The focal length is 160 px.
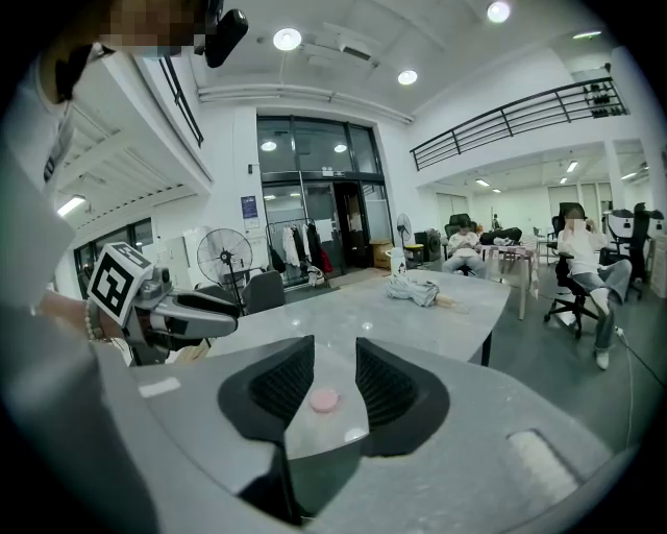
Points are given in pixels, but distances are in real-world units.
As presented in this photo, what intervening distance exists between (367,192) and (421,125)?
2.95 meters

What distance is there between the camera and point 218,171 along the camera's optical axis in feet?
7.96

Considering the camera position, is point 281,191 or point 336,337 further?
point 281,191

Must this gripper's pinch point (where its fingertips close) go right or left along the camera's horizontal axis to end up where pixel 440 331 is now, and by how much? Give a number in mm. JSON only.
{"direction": "right", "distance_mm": 303}

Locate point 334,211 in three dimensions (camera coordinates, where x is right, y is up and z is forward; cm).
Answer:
(0.4, 118.4, 370.0)

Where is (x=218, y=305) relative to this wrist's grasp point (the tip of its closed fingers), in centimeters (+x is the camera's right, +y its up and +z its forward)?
(-17.1, -1.6, 9.9)

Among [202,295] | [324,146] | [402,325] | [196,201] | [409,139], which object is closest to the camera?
[202,295]

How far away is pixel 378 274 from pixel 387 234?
1513 mm

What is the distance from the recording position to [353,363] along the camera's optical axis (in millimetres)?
332

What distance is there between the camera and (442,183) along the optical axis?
4.11 m

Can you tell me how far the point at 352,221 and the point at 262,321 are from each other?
4.09m

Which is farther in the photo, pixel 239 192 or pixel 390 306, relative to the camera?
pixel 239 192

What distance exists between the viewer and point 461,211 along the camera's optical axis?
5.40 meters

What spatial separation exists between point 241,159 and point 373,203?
3410 mm

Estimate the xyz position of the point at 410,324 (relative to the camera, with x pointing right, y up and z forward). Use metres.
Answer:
(0.233, -0.198, 0.433)

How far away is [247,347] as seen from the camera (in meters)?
0.43

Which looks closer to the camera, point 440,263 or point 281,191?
point 281,191

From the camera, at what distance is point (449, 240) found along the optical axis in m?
2.05

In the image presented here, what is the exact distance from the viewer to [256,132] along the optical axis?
2.83 meters

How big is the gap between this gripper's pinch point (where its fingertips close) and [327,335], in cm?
40.2

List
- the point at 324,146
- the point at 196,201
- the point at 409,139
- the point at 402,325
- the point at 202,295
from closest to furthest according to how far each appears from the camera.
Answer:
the point at 202,295 → the point at 402,325 → the point at 196,201 → the point at 324,146 → the point at 409,139

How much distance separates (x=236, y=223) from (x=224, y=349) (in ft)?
9.40

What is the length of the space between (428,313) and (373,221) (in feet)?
13.14

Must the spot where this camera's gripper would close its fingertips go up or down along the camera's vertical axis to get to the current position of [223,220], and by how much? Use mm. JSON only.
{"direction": "up", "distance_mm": 797}

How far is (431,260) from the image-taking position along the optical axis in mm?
3816

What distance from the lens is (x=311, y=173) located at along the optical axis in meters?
3.35

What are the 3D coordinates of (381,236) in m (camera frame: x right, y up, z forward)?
(1.365, 0.679, 4.325)
